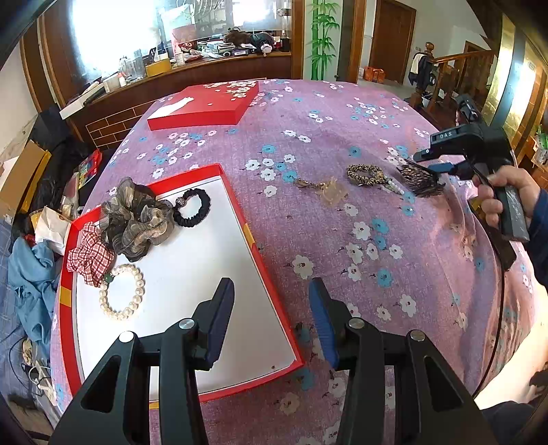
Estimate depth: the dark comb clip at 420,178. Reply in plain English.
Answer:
It's roughly 26.6 cm from the lens.
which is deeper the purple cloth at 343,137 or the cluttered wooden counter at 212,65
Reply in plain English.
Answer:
I'd go with the cluttered wooden counter.
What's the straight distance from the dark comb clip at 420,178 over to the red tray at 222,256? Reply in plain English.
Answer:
Approximately 31.0 cm.
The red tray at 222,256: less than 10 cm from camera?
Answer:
no
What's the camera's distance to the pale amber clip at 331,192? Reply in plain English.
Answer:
Around 28.2 cm.
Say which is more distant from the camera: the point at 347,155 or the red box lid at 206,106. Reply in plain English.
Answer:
The red box lid at 206,106 is deeper.
